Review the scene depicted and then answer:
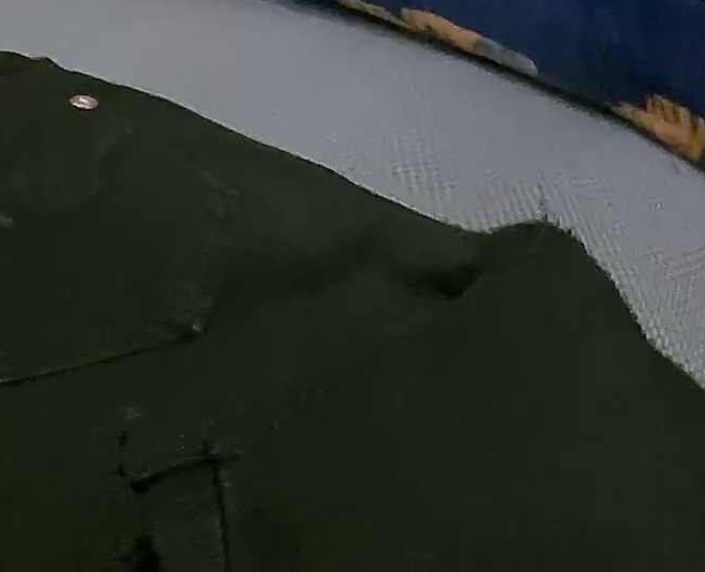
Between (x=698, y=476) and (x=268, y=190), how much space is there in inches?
6.78

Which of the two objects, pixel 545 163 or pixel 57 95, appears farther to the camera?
pixel 545 163

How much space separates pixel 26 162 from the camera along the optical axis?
0.221 meters

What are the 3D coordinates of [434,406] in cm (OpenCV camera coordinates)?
(2.2, 3.1, 17.4)

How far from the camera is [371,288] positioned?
0.212 meters

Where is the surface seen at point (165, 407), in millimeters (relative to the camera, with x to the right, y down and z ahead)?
(-47, 31, 162)

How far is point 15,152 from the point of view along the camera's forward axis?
22.4 cm

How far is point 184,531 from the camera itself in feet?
0.408

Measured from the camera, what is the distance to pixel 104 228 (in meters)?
0.205

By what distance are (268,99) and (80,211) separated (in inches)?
6.96

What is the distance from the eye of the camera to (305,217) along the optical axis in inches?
9.02

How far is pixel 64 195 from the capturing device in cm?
21.1

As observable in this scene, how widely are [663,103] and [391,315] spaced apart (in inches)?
13.39

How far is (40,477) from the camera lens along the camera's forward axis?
139mm

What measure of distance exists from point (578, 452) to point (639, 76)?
35.3cm

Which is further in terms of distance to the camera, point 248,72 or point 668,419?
point 248,72

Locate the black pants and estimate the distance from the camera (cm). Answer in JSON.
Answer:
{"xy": [434, 449], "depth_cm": 16.3}

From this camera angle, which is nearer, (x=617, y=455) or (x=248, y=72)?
(x=617, y=455)
